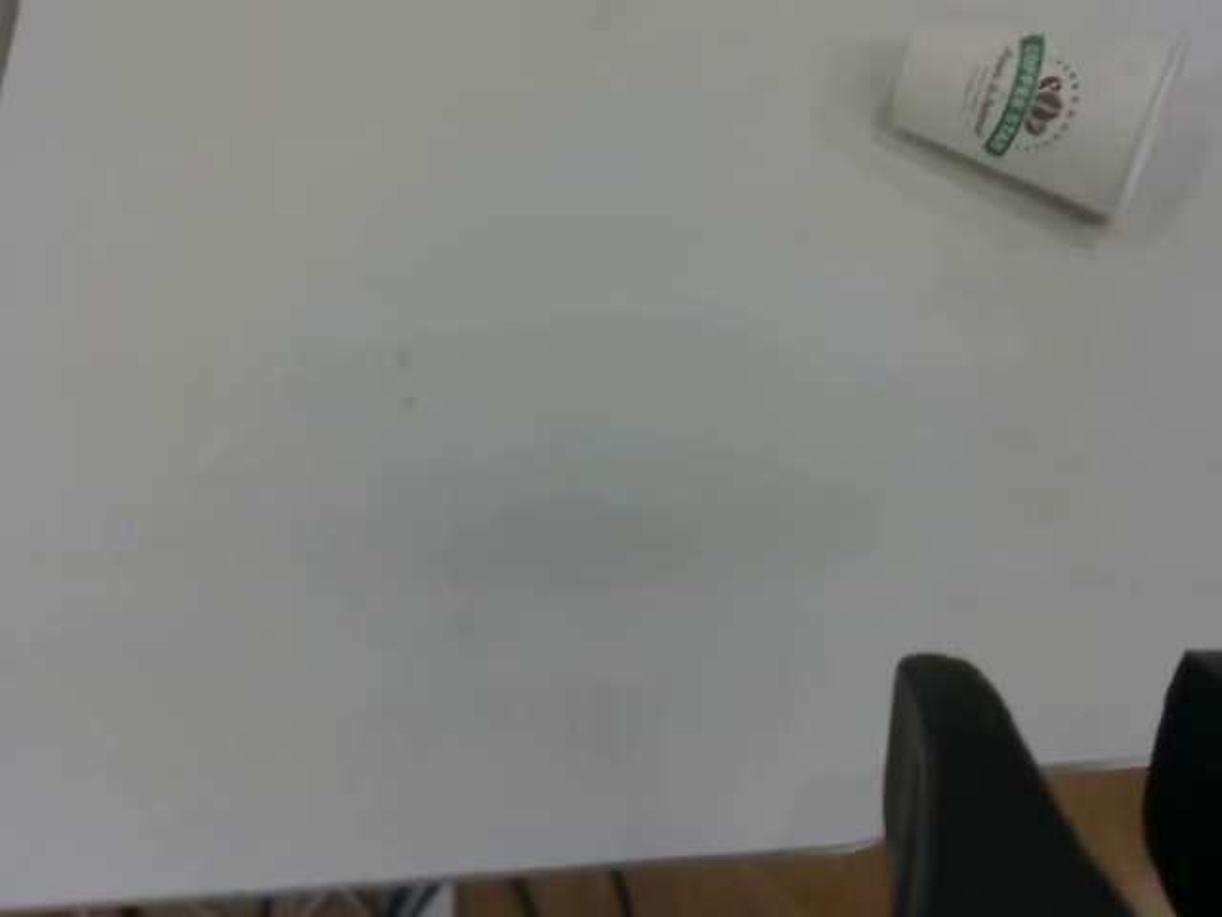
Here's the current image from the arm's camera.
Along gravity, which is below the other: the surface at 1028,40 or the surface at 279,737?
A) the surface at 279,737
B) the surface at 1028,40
A)
